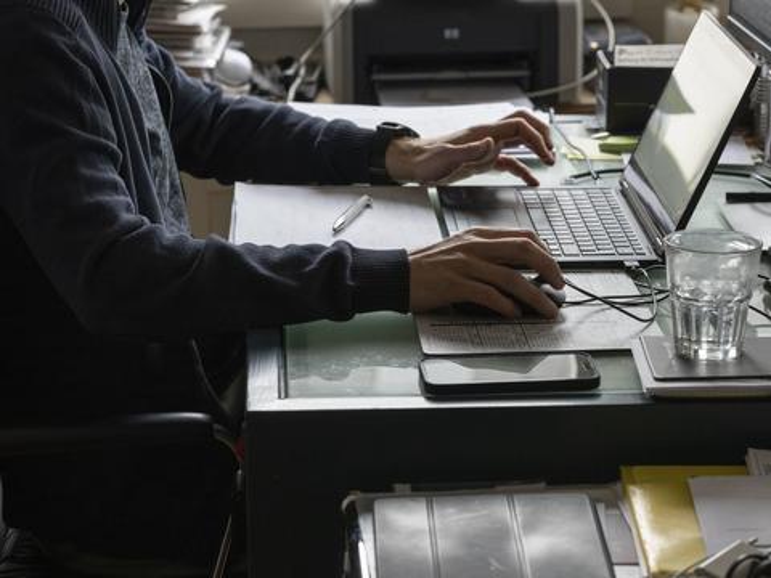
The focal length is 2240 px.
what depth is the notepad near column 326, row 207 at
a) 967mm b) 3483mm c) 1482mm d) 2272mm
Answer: d
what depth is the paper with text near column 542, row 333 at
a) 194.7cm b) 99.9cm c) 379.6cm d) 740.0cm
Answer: a
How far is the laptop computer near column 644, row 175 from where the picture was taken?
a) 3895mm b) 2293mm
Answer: b
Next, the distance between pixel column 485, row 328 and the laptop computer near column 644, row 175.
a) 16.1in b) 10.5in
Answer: a
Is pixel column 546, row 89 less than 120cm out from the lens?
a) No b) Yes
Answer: a
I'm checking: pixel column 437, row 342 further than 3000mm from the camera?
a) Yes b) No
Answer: b
